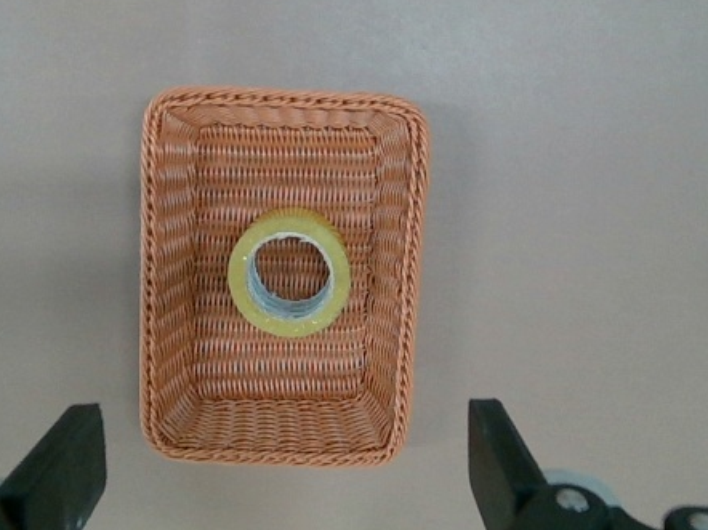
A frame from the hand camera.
Question: how far forward along the gripper's axis is the basket at pixel [285, 100] relative to the finger tips
Answer: 38.4 centimetres

Question: Gripper-frame vertical error to the basket at pixel [285, 100]?
Answer: up: 9.1 centimetres

Question: whats the distance gripper tips -> the tape at pixel [289, 271]
Answer: 43.6 centimetres

Question: In which lateral direction, left or right, does the basket at pixel [285, 100] sit relative to the gripper?
Answer: left

